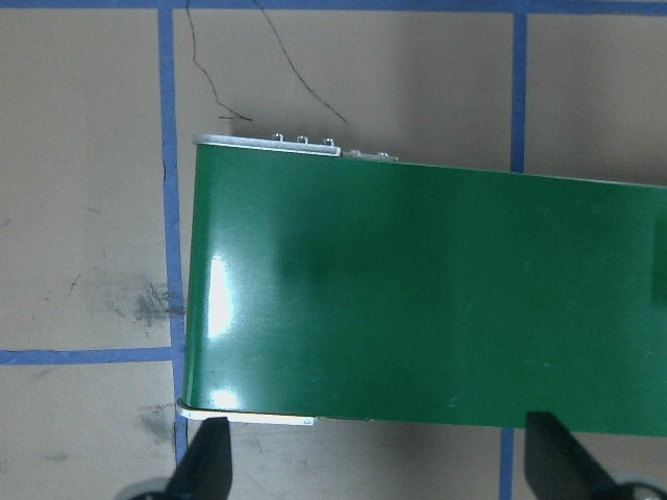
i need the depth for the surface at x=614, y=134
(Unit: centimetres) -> 34.3 cm.
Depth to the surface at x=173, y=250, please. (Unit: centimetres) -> 33.8 cm.
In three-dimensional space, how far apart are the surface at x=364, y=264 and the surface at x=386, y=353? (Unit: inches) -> 2.1 in.
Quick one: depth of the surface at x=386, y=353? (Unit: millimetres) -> 277 mm.
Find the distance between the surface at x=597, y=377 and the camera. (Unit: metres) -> 0.284 m.
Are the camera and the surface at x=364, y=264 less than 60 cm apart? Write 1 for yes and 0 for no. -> 1
